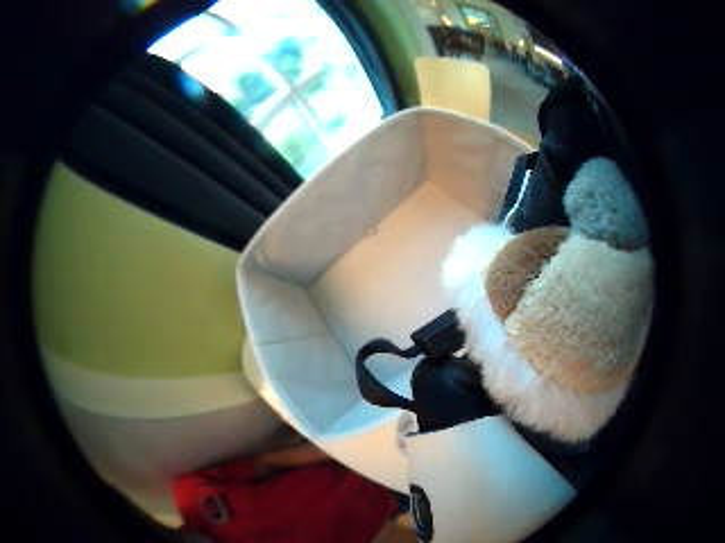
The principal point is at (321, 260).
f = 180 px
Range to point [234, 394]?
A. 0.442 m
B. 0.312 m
B
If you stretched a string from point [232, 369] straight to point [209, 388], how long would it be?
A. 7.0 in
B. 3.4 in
B
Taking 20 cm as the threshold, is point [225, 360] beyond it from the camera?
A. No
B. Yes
B
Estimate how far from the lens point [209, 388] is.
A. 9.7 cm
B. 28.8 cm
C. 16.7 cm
B
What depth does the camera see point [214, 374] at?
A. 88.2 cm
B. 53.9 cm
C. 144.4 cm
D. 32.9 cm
D
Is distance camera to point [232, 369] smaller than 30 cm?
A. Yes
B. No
B
